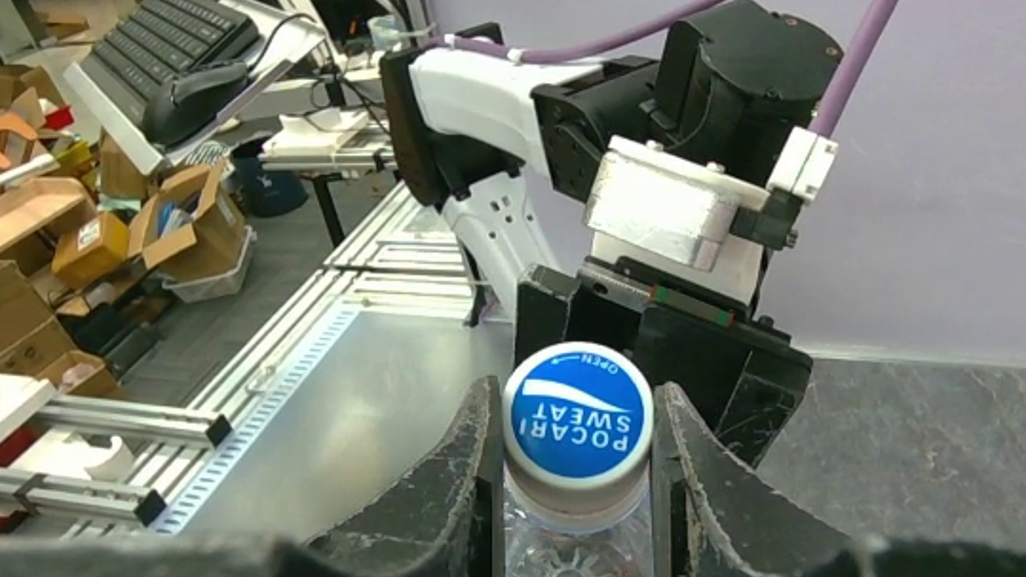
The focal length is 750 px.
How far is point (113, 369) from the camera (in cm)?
225.1
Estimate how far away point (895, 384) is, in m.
0.76
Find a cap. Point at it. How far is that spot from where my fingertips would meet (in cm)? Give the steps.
Where the fingertips would meet: at (584, 398), depth ≈ 14.9 cm
Cap: at (574, 401), depth ≈ 13.8 cm
Ahead = object depth − fingertip depth = 13.8 − 14.9 = -1.1 cm
Right of the fingertips ≈ -0.2 cm
Down from the fingertips ≈ -0.1 cm
Distance = √(ahead² + right² + down²) = √((-1.1)² + (-0.2)² + (-0.1)²) = 1.1 cm
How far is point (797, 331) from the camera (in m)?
0.89
